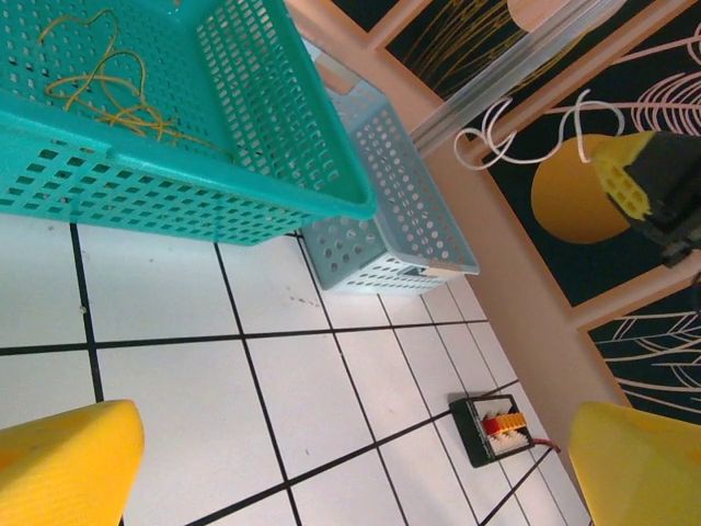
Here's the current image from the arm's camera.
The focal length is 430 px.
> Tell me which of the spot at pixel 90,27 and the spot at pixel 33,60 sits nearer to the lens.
The spot at pixel 33,60.
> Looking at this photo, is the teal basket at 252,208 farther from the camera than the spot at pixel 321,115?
No.
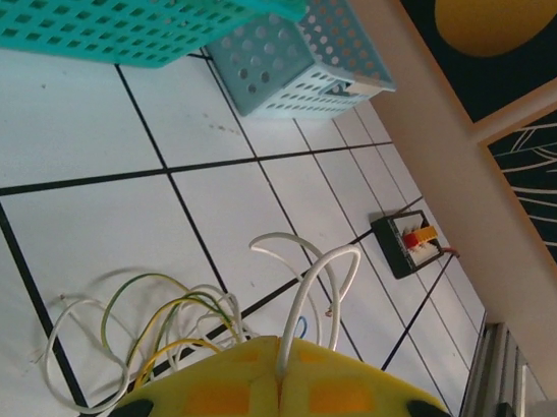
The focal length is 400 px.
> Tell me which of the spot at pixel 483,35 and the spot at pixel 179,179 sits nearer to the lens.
The spot at pixel 179,179.
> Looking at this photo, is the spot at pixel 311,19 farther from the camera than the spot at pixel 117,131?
Yes.
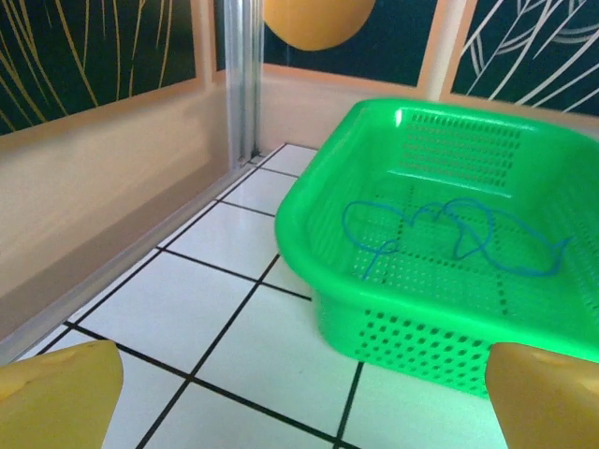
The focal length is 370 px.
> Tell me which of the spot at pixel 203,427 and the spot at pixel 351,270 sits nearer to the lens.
The spot at pixel 203,427.
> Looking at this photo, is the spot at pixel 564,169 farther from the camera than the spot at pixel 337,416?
Yes.
